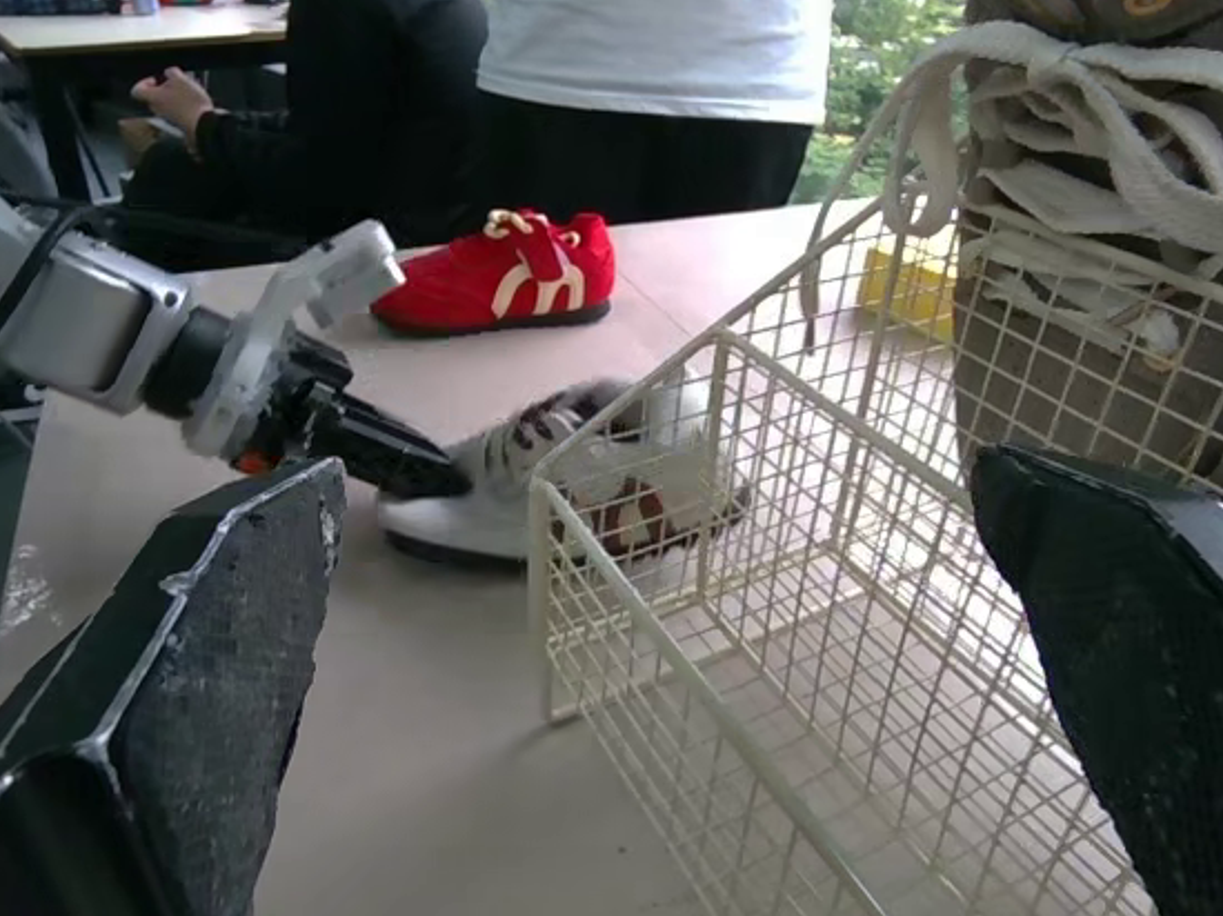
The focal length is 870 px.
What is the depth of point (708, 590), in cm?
36.6
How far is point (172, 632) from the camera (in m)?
0.064
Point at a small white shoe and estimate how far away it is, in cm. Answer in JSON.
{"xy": [648, 483], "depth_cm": 32.3}
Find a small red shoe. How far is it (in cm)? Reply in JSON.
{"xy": [530, 272], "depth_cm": 56.2}
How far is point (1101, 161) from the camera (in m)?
0.221
